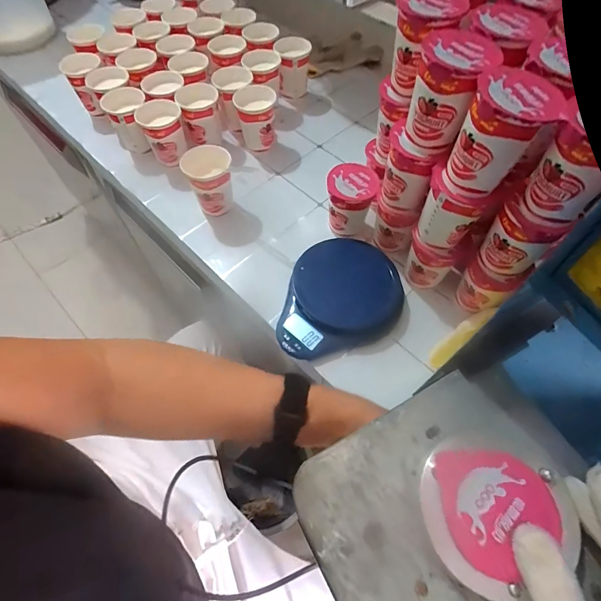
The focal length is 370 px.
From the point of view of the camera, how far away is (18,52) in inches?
32.12

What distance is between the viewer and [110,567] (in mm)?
231

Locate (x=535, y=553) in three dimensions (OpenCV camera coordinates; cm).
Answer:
(13.9, 14.9, 21.8)

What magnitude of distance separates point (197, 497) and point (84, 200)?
154.9 centimetres

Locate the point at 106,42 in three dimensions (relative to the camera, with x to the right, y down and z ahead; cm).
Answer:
(-35.5, -47.4, 67.7)

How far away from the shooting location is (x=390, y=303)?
460 mm

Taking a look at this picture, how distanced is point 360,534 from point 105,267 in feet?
5.908

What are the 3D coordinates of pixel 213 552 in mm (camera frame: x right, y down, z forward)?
(-102, 297, 435)

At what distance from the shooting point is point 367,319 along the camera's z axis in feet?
1.501

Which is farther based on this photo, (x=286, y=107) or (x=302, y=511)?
(x=286, y=107)

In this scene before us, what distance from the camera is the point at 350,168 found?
496mm

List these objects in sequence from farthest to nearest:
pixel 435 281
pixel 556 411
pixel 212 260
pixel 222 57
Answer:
pixel 222 57 > pixel 212 260 > pixel 435 281 > pixel 556 411

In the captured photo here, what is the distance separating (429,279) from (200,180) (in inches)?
13.15

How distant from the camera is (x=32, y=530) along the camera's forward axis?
0.186 metres

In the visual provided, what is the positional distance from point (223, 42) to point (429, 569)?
81.3cm

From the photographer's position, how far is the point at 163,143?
579 millimetres

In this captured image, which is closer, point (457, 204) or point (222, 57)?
point (457, 204)

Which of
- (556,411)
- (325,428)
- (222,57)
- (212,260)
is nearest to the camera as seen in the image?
(325,428)

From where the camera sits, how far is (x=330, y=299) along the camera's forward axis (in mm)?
471

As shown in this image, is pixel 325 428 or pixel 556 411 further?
pixel 556 411

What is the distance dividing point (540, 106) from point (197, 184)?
0.396 meters

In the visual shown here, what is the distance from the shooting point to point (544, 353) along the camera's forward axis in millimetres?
446

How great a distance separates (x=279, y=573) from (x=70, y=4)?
1269 mm
